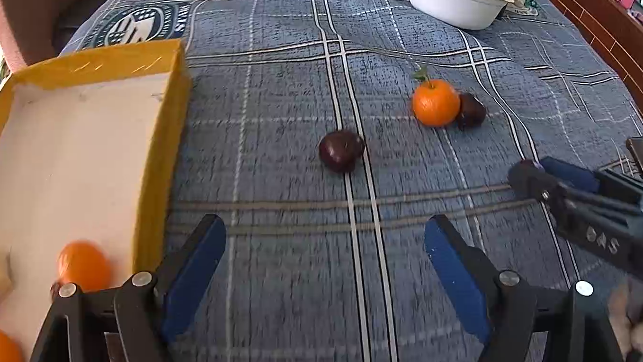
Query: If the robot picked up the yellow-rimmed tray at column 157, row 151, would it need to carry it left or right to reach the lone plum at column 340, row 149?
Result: right
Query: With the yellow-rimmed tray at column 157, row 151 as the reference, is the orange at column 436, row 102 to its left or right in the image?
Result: right
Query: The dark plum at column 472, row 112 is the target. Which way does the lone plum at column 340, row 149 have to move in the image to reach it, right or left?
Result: right
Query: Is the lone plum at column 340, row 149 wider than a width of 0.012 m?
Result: yes
